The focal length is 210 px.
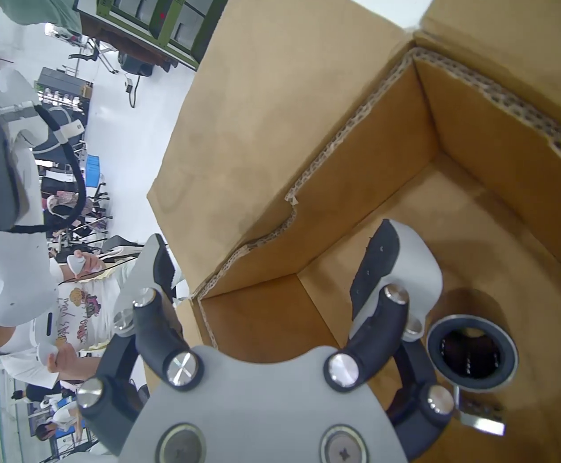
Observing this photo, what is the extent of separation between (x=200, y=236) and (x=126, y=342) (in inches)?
4.14

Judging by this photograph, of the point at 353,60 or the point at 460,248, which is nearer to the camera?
the point at 353,60

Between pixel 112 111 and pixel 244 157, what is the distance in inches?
169.72

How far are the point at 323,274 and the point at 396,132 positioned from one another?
0.196m

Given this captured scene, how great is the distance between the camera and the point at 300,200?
129 millimetres

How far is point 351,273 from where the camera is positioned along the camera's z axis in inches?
9.91

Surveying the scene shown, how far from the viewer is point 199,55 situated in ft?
4.100

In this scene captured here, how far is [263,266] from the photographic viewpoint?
0.199 metres

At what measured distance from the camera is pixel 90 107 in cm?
370.3

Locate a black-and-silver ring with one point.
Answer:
(472, 352)

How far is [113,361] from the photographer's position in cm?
6.8

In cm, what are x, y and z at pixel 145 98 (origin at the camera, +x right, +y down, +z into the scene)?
(-159.0, -155.3, 228.6)

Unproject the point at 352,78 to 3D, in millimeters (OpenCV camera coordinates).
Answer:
(30, -63, 84)

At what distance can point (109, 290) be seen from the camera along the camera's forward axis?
85.6 centimetres

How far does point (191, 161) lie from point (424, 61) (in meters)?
0.155

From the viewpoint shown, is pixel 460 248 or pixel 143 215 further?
pixel 143 215

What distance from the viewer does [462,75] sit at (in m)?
0.062

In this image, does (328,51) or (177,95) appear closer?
(328,51)
